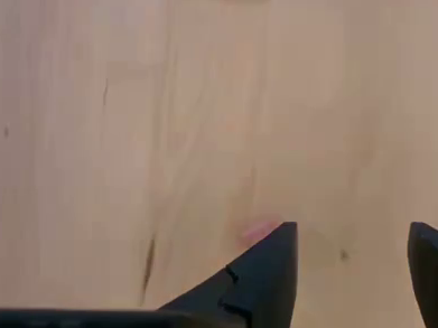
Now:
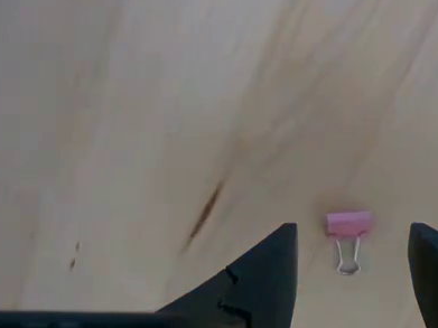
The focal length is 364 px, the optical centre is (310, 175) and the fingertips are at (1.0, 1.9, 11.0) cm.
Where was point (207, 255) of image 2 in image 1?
[165, 291]
